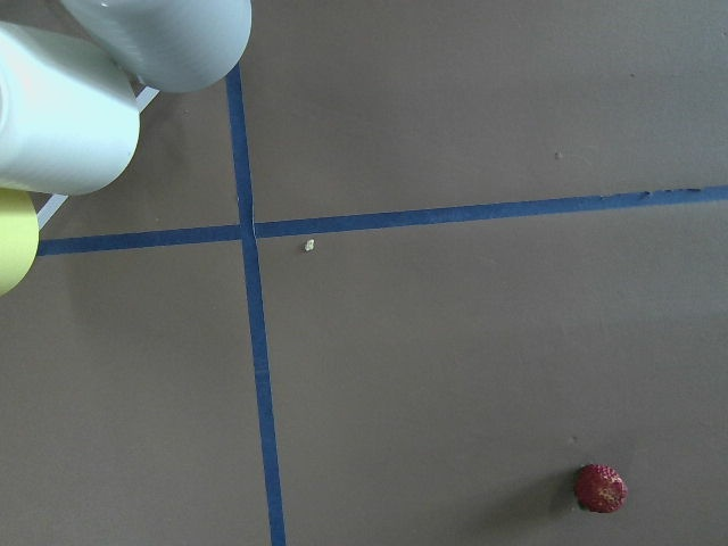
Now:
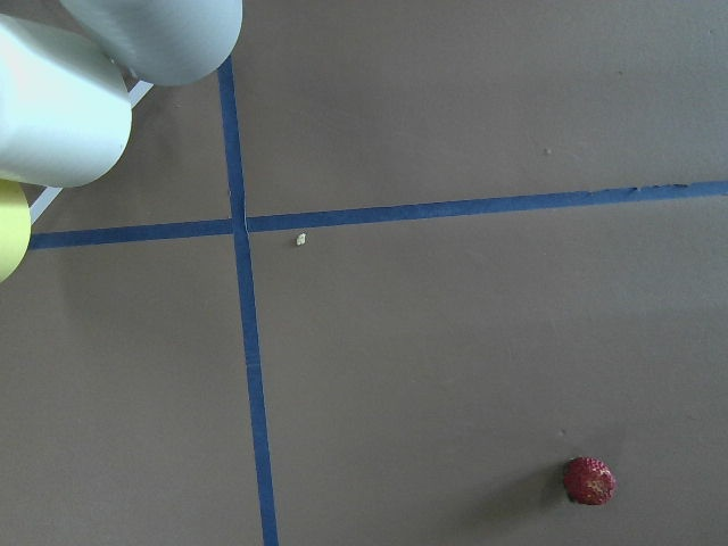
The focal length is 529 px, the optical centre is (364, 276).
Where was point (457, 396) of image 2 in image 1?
[467, 403]
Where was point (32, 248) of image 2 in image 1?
[40, 254]
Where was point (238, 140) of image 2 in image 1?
[246, 145]
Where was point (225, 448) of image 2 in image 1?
[234, 455]
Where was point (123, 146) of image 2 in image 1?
[131, 153]
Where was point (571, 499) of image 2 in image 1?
[582, 507]
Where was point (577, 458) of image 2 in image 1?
[588, 466]
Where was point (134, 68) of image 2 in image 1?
[142, 75]
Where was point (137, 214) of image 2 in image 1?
[144, 220]
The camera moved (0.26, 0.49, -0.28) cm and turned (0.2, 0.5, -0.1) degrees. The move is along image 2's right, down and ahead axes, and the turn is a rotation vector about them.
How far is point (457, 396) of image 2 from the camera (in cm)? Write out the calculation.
Same point in image 1: (467, 403)
Lens distortion: small
Without the rotation = (467, 403) rotated by (-0.2, -0.5, 0.1) degrees = (462, 405)
Parallax in y = 405 − 396 = 9 px, too small to triangulate
Depth by eye ≈ 35.7 cm
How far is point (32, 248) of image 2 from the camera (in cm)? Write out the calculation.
Same point in image 1: (40, 254)
Lens distortion: small
Without the rotation = (40, 254) rotated by (-0.2, -0.5, 0.1) degrees = (34, 255)
Parallax in y = 255 − 248 = 7 px, too small to triangulate
Depth by eye ≈ 33.7 cm
